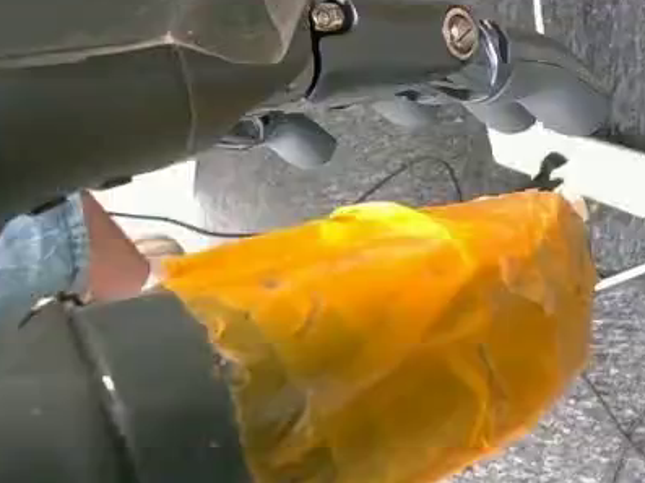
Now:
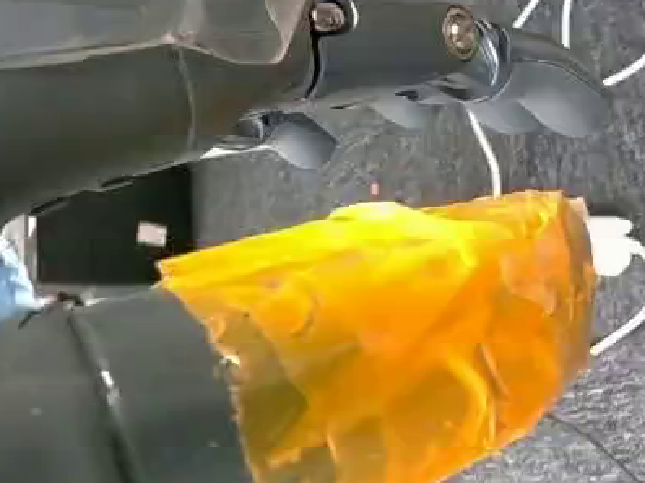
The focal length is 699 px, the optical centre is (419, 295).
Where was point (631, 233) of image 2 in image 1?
out of view
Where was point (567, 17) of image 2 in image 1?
out of view
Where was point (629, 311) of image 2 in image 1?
out of view
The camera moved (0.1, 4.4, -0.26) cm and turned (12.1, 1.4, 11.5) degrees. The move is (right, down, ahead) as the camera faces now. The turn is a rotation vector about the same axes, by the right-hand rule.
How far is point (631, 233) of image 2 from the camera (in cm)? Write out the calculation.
In image 1: out of view, so can't triangulate
Estimated depth ~ 66.9 cm
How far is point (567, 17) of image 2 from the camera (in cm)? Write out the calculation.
In image 1: out of view, so can't triangulate
Estimated depth ~ 73.4 cm
